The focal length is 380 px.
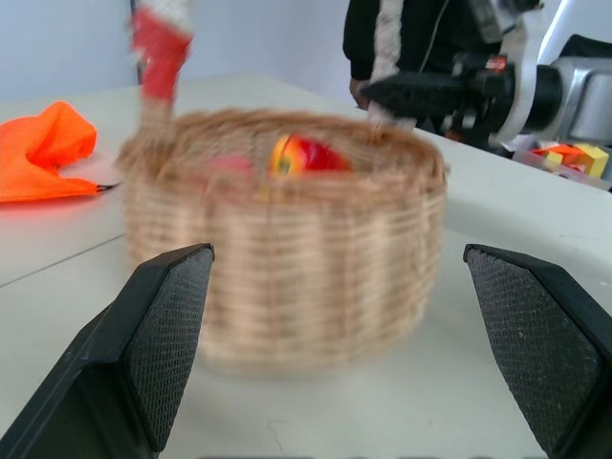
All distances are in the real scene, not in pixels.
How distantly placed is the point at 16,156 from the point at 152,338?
1.227ft

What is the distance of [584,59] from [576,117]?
0.124ft

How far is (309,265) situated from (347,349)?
62 mm

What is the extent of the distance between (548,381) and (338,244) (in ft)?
0.356

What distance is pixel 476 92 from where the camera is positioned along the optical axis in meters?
0.249

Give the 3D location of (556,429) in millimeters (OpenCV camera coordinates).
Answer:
(45, 36, 68)

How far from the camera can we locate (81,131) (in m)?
0.409

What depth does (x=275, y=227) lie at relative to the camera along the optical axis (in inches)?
6.43

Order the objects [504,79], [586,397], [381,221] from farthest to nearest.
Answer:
[504,79] → [381,221] → [586,397]

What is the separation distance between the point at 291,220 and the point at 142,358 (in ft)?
0.347

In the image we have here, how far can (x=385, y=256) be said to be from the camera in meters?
0.189

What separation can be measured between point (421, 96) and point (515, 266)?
8.05 inches

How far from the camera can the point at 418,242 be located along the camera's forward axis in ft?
0.649

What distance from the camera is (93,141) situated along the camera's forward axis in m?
0.420

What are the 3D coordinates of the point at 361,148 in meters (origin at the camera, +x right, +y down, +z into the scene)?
(0.041, -0.061, 0.279)

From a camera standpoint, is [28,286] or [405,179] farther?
[28,286]

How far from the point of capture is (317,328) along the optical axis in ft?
0.626

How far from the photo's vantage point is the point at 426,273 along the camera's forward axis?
0.749 ft

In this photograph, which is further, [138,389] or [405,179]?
[405,179]

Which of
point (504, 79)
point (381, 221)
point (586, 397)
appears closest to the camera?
point (586, 397)

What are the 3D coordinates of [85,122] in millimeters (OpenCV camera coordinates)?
(-246, -121, 416)

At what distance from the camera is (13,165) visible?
13.26 inches

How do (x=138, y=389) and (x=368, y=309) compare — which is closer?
(x=138, y=389)
